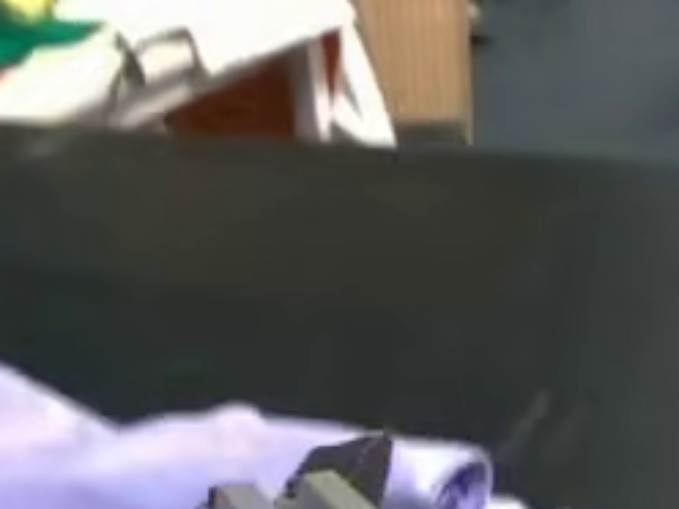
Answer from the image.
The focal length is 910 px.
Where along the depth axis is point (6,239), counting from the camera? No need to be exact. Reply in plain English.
Estimated at 0.57 m.
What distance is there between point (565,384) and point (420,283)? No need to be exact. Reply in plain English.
That's roughly 0.11 m.
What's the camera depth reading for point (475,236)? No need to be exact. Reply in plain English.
About 0.48 m.
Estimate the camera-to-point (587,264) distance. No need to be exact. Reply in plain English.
I'd say 0.43 m.
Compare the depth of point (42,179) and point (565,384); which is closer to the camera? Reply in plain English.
It's point (565,384).
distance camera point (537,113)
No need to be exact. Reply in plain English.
The camera is 3.07 m from point (537,113).
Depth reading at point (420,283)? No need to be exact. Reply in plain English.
Somewhere near 0.44 m.
